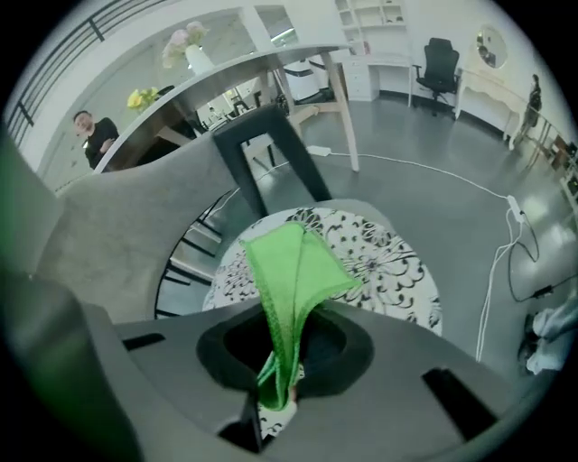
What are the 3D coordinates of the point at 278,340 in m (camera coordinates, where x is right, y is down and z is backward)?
(-0.009, 0.099, -0.101)

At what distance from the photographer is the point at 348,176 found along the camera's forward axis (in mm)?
824

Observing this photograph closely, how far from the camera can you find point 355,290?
0.531ft

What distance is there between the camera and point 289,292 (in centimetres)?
10.2

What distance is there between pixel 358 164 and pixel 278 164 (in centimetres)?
70.4

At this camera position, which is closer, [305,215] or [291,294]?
[291,294]

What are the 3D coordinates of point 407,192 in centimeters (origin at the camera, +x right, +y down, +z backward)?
(67.6, -21.0, -61.3)

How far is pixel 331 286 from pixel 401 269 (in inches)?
4.83

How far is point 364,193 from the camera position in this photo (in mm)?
713

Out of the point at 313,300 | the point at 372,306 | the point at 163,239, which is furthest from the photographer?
the point at 163,239

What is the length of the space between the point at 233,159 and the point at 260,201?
0.373 ft

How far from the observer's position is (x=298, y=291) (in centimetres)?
10.2

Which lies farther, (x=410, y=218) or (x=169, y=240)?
(x=410, y=218)

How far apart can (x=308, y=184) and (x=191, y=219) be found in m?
0.244

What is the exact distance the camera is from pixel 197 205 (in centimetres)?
23.3

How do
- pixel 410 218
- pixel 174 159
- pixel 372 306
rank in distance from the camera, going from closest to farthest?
pixel 372 306
pixel 174 159
pixel 410 218

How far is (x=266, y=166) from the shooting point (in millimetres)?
1254

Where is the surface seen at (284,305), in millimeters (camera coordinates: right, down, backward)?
(-4, 62, -102)

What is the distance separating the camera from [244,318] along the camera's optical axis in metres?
0.099

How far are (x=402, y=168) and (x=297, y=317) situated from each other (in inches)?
42.42

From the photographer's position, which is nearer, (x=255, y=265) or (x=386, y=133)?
(x=255, y=265)

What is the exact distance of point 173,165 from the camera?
16.8 centimetres

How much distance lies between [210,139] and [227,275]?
0.242 m
